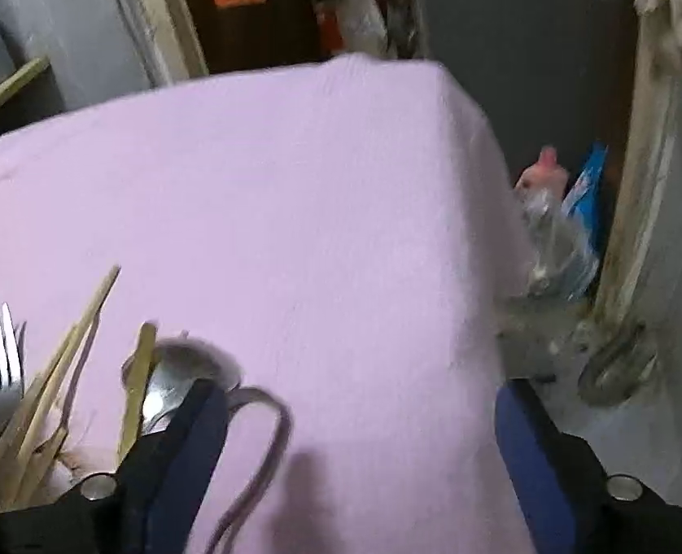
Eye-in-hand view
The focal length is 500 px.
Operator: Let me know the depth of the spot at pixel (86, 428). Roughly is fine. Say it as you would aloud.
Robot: seven inches
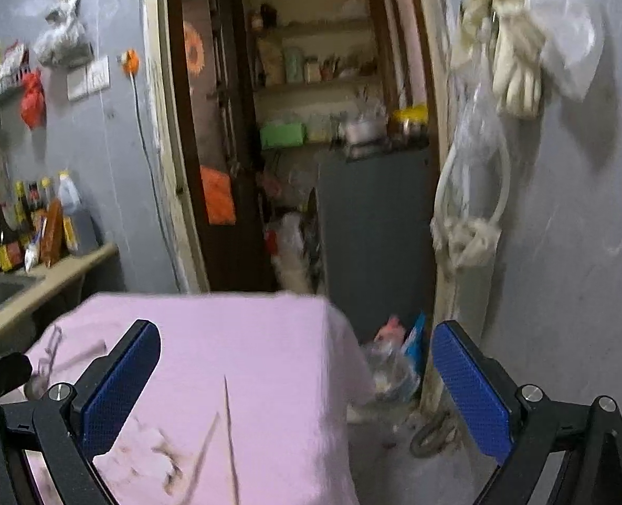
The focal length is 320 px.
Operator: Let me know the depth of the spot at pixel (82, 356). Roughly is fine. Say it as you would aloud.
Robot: fourteen inches
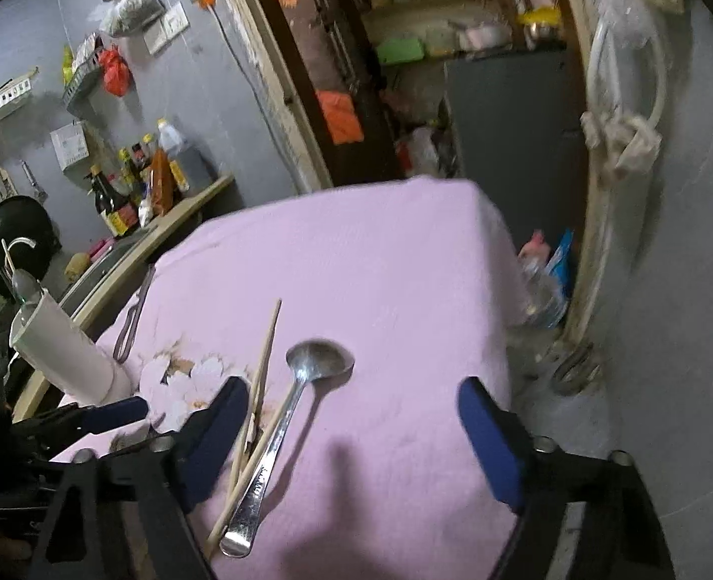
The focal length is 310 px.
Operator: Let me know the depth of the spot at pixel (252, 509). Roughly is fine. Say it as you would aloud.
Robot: five inches
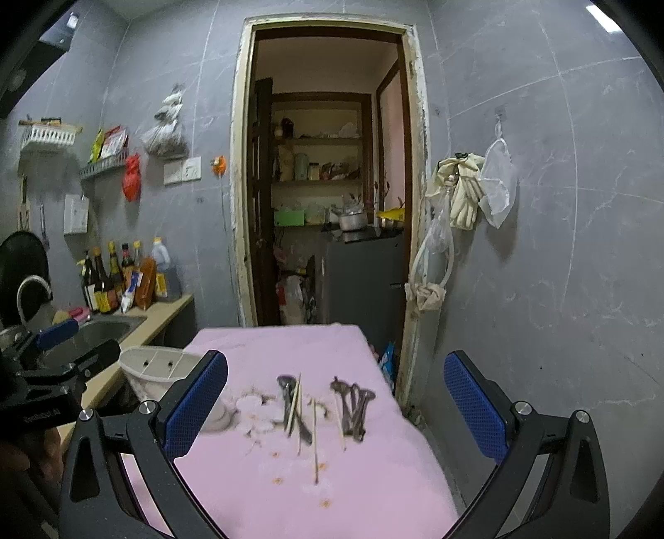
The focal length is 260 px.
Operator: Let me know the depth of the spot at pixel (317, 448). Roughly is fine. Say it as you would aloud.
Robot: thirteen inches
